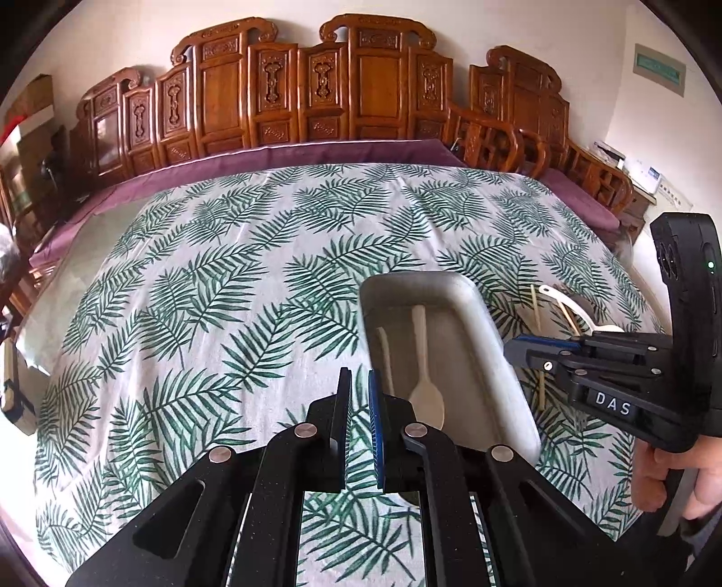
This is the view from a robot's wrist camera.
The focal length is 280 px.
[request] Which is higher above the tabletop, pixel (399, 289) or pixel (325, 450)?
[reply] pixel (325, 450)
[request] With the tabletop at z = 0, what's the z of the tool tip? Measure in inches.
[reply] 4.7
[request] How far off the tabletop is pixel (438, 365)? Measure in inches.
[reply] 0.0
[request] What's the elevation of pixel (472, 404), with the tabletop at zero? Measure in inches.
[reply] 0.0
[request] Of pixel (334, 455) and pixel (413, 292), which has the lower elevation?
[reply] pixel (413, 292)
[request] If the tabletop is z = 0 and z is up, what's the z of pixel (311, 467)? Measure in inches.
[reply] 6.2
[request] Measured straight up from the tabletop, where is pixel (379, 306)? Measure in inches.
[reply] 0.6
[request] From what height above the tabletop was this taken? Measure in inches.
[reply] 9.5
